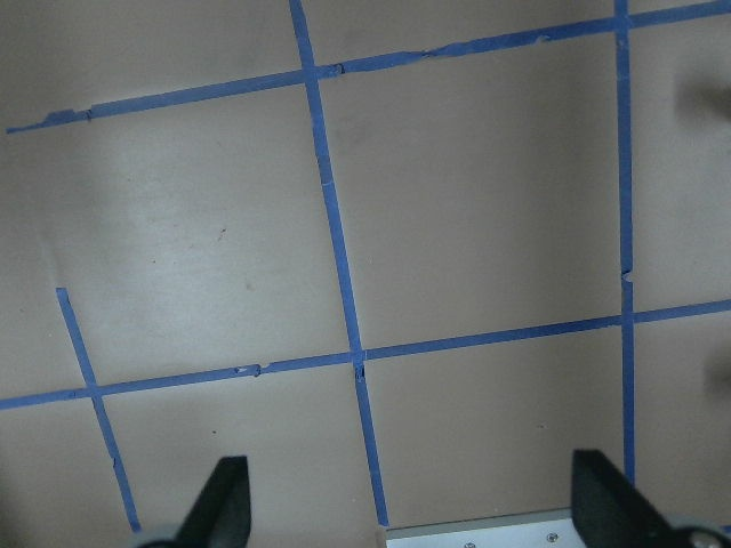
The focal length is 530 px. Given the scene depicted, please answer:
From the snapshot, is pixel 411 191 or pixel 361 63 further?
pixel 411 191

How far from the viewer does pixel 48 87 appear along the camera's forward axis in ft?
1.363

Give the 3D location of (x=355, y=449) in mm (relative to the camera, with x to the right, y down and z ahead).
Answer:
(-11, 166, 502)

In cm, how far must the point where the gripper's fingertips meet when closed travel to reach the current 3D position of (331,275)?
30.3

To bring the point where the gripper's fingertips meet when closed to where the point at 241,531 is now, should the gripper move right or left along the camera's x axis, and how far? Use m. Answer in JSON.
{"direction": "left", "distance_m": 0.044}

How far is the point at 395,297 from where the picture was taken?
46.0cm

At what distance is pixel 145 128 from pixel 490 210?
0.286m

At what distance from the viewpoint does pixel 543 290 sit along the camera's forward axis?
1.495 feet

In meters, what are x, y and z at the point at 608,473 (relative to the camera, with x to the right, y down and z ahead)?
(0.058, 0.048, 0.129)

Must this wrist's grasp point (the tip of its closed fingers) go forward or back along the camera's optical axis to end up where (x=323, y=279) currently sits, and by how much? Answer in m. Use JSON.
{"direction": "forward", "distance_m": 0.296}

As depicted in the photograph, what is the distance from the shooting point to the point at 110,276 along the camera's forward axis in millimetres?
458

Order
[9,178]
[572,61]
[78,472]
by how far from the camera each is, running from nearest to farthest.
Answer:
[572,61], [9,178], [78,472]

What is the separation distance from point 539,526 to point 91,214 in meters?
0.500

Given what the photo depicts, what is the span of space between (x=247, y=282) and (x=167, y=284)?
7.0cm

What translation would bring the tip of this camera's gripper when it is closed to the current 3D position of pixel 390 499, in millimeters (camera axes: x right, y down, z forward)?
(10, 162, 358)

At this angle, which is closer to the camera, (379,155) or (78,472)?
(379,155)

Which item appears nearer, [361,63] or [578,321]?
[361,63]

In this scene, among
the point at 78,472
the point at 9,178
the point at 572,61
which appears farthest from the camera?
the point at 78,472

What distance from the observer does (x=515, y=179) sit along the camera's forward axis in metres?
0.430

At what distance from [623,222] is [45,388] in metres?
0.533

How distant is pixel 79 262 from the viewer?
455 mm

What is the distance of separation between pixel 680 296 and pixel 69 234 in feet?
1.716

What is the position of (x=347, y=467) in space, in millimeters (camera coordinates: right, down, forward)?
(-19, 185, 508)

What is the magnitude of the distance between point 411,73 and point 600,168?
16.9cm

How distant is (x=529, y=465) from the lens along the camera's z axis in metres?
0.504

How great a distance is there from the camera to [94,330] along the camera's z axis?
472 mm

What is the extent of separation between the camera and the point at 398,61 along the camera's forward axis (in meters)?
0.407
